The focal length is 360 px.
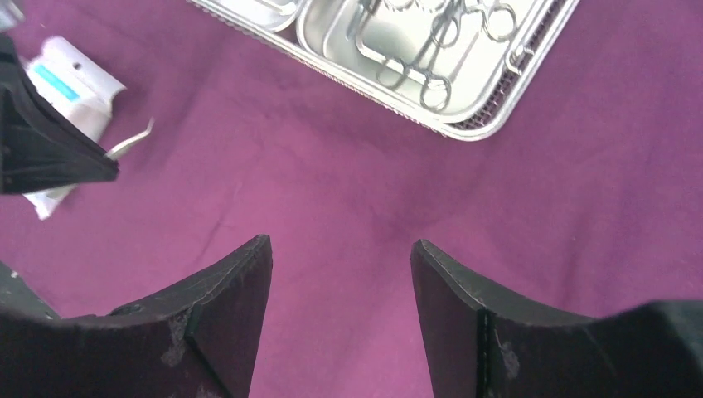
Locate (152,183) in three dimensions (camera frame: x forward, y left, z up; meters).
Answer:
(0.369, 0.201, 0.021)

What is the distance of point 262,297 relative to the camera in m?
0.13

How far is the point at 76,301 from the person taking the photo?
15.42 inches

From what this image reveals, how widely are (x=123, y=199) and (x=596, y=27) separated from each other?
46.3cm

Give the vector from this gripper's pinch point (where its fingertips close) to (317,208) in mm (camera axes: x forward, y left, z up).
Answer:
(179, 24, 14)

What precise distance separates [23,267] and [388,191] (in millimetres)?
428

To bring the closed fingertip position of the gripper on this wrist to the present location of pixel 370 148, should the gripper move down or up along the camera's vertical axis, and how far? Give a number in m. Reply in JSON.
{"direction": "up", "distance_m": 0.067}

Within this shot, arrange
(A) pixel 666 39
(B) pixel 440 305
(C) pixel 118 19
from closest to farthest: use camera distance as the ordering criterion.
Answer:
(B) pixel 440 305, (A) pixel 666 39, (C) pixel 118 19

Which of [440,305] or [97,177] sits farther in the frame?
[97,177]

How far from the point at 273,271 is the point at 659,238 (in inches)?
12.45

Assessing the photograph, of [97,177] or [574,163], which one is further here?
[97,177]

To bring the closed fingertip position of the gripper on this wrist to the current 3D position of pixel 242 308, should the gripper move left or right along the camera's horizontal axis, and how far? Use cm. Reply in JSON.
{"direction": "left", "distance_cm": 2.9}

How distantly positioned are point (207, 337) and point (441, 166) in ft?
0.84

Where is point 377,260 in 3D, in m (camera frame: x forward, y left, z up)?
(0.316, -0.027, -0.050)

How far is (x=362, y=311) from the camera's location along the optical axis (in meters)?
0.32

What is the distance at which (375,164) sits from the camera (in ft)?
1.04

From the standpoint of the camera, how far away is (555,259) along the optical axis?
0.28 m

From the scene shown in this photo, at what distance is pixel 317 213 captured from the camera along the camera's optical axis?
1.078 feet

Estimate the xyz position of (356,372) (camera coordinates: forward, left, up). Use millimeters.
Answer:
(321, -9, -152)

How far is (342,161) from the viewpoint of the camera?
32.3cm

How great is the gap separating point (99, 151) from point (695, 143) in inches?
18.51

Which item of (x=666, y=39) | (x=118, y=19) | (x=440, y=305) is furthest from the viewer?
(x=118, y=19)

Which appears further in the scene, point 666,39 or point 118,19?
point 118,19

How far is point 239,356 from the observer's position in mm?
106

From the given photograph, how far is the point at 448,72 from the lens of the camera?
299mm

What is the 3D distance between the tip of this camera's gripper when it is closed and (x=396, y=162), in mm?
178

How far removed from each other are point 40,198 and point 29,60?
165 millimetres
